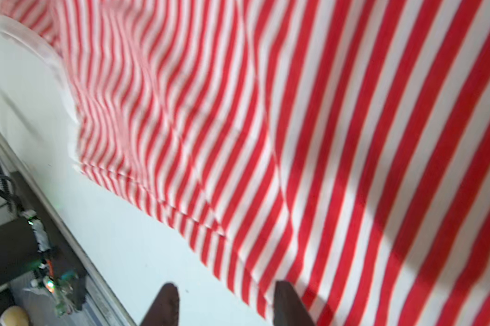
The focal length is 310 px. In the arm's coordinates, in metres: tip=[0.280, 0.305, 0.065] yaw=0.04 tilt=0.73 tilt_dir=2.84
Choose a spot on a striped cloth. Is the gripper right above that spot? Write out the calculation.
Striped cloth: pixel (355, 44)
Spot straight below the gripper: (303, 221)
Error right in the image ≈ 0.017 m
Error up in the image ≈ 0.070 m
Image right, in the arm's axes = (cos(yaw), sin(yaw)) = (cos(0.04), sin(0.04)) = (0.999, 0.040)
Image up, in the arm's axes = (-sin(yaw), cos(yaw)) = (-0.040, 0.999)
Move = error right × image right + error up × image up = 0.017 × (0.999, 0.040) + 0.070 × (-0.040, 0.999) = (0.014, 0.071) m
New position = tip + move = (0.280, 0.305) + (0.014, 0.071) = (0.294, 0.376) m
Distance to move = √(0.014² + 0.071²) = 0.072 m
Lined up (within 0.02 m)? 0.072 ≥ 0.02, so no
